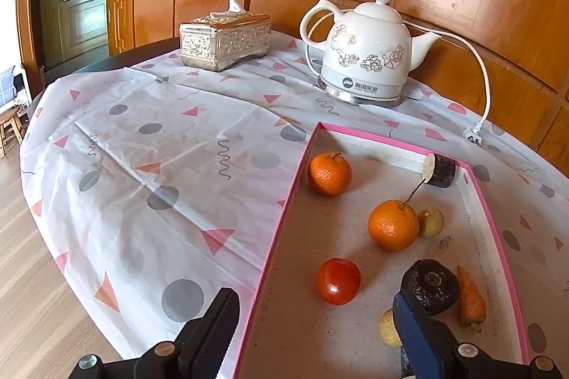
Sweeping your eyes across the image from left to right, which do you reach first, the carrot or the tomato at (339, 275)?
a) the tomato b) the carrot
a
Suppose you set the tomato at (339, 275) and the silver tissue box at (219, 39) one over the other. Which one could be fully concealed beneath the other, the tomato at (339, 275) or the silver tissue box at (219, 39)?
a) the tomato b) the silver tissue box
a
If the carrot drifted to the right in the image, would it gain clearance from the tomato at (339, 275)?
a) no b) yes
b
